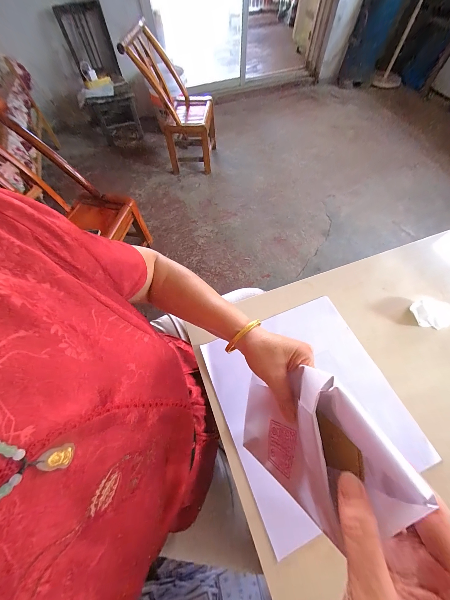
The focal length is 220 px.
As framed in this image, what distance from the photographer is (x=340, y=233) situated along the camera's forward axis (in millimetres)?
1521

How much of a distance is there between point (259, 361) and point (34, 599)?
227mm

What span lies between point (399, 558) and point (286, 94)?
2753mm

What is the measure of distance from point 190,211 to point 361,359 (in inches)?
52.54

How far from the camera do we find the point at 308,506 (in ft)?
0.650

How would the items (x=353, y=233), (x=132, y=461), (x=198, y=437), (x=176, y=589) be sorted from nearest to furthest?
(x=132, y=461) → (x=198, y=437) → (x=176, y=589) → (x=353, y=233)

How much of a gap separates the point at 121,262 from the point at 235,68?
2.372 m

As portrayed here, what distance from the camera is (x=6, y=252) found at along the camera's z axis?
16.6cm

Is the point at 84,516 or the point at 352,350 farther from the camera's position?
the point at 352,350

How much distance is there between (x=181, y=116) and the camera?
56.93 inches

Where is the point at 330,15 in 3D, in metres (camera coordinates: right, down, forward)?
(0.840, -2.271, 1.719)

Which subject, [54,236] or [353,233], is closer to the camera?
[54,236]

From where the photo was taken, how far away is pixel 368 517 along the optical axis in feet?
0.453

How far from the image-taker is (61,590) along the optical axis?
0.449 feet

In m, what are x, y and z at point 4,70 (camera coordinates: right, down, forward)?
(-1.305, -1.357, 1.273)

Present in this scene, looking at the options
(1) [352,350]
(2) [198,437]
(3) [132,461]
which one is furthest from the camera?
(1) [352,350]

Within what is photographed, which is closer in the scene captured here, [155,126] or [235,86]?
[155,126]

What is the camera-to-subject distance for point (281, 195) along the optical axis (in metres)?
1.637

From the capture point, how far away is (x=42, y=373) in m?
0.156

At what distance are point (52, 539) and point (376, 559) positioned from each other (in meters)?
0.199

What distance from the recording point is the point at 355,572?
12.5cm

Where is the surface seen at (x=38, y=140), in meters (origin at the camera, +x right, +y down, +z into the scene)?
(-0.709, -0.604, 0.816)

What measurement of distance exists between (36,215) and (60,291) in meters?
0.074
